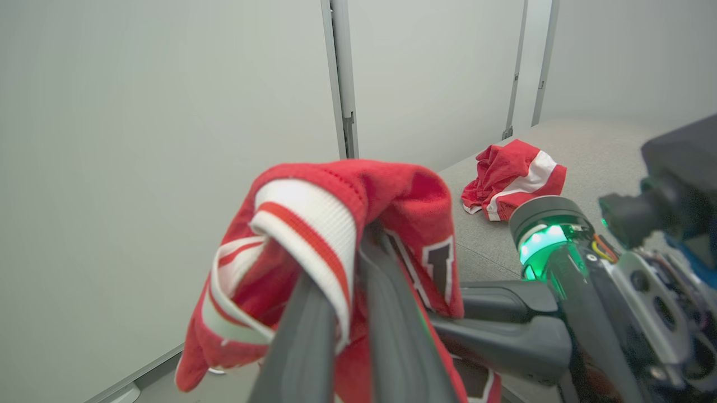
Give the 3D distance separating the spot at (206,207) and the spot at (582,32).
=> Around 147.9cm
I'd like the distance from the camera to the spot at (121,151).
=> Around 47.2cm
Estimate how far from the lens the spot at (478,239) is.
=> Around 47.5cm
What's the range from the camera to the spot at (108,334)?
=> Around 53.6cm
